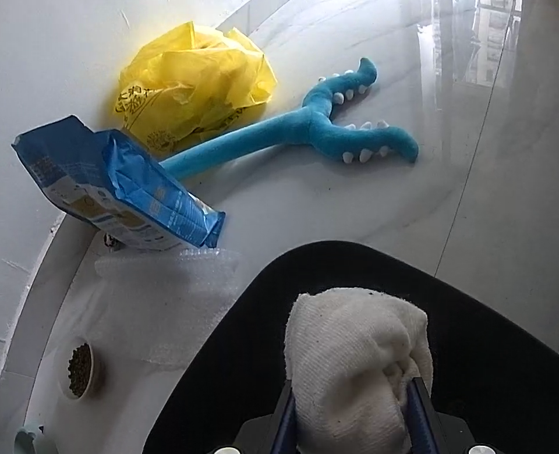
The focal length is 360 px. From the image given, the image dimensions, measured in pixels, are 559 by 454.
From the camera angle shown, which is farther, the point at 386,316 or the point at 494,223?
the point at 494,223

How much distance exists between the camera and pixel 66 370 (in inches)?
23.39

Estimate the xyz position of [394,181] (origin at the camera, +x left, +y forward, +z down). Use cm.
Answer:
(-17.9, 54.8, -7.6)

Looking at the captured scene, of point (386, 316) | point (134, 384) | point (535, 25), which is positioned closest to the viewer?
point (386, 316)

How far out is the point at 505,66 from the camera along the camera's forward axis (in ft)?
2.029

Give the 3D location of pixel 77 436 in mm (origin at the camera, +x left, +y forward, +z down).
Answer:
(413, 521, 362)

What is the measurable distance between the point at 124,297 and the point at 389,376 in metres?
0.615

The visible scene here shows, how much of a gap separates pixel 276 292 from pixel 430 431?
0.139 metres

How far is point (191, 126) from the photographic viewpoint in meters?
0.702

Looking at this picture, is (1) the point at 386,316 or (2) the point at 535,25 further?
(2) the point at 535,25

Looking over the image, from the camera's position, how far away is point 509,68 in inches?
24.04

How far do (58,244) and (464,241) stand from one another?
783 mm

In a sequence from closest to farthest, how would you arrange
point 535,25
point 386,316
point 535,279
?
point 386,316
point 535,279
point 535,25

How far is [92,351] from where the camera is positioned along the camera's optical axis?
55.5cm

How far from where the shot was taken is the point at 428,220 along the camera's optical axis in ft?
1.624

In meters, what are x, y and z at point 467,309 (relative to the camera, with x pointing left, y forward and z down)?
(-0.092, 0.156, 0.039)

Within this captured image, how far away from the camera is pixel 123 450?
1.559 feet

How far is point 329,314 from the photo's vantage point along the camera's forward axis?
109 millimetres

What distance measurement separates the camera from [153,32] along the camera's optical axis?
2.420ft

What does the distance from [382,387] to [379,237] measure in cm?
42.8

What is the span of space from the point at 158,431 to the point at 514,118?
2.298ft

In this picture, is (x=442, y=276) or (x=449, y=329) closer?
(x=449, y=329)

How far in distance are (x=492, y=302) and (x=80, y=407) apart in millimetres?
729
